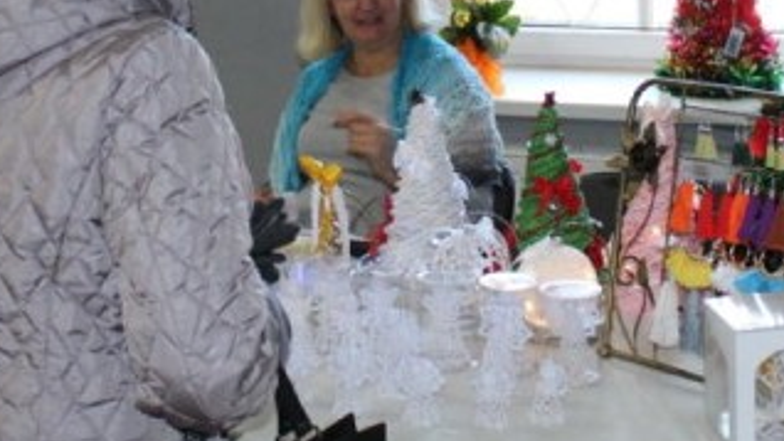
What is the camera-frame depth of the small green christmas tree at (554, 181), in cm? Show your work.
Edge pixels: (544, 99), (599, 270)
Real size parallel to the image plane ≈ 26.4 cm
Size in pixels = sqrt((599 - 544)^2 + (270 - 99)^2) = 180 px
Focal length ≈ 1750 px
Depth = focal length * real size / size in pixels = 1750 * 26.4 / 180 = 256.7 cm
